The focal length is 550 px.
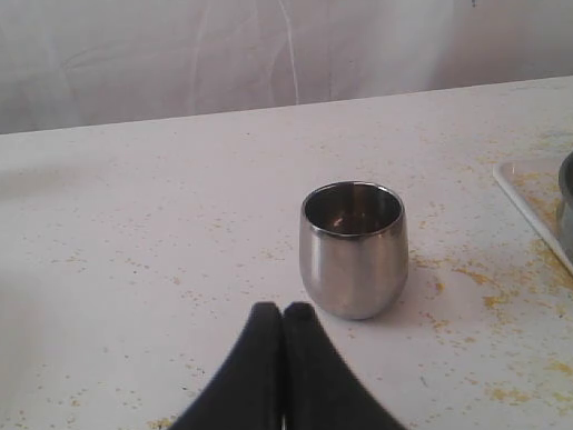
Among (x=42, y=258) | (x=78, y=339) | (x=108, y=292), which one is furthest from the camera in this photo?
(x=42, y=258)

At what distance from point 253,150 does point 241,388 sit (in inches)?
21.34

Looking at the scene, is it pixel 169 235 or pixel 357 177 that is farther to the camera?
pixel 357 177

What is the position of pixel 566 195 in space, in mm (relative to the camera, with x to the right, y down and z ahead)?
(195, -14, 389)

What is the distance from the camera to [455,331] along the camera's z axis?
36.0 cm

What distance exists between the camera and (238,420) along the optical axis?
7.4cm

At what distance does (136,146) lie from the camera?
653mm

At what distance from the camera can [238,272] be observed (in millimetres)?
424

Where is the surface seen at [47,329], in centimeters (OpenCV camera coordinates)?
(-16.7, 8.0, 38.4)

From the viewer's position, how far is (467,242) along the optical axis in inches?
17.36

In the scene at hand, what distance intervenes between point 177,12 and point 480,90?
41.4cm

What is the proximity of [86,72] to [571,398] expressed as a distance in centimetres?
69.6

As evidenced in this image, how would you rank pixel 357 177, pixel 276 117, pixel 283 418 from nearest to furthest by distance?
pixel 283 418 < pixel 357 177 < pixel 276 117

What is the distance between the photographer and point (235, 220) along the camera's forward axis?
488mm

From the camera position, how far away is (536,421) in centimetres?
30.2

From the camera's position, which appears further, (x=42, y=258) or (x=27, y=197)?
(x=27, y=197)

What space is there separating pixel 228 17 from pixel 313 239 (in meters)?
0.483

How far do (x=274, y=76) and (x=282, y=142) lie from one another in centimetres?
18.7

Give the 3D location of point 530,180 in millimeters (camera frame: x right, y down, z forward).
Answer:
(226, -32, 518)

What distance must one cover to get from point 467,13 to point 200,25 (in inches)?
14.08

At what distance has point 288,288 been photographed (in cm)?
40.5

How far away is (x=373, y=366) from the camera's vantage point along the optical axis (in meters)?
0.340

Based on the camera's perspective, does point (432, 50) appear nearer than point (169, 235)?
No
